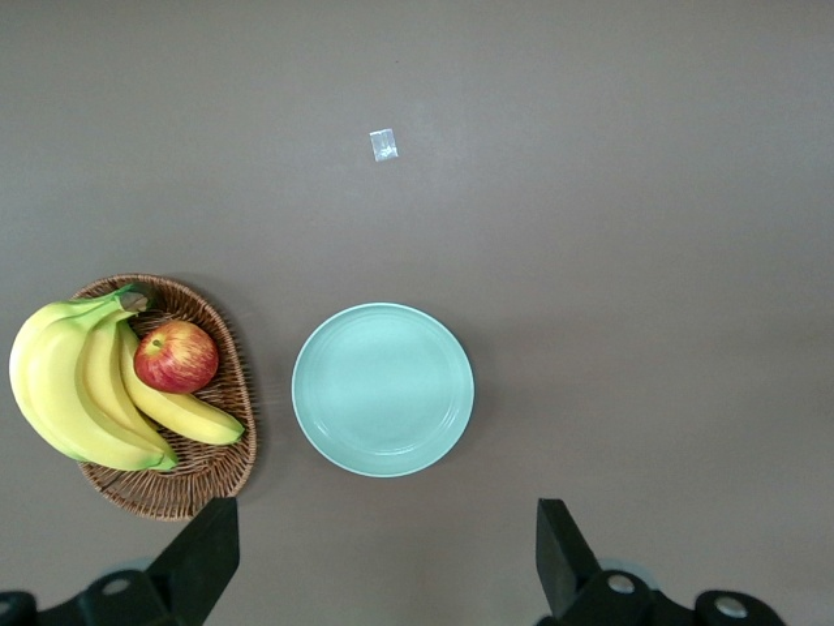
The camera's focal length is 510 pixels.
remaining end effector advance to the red-yellow apple at (x=177, y=359):
334 mm
the mint-green plate at (x=383, y=385) ahead of fingertips along the gripper's axis:
405 mm
lateral move to align with the red-yellow apple at (x=177, y=359):
231 mm left
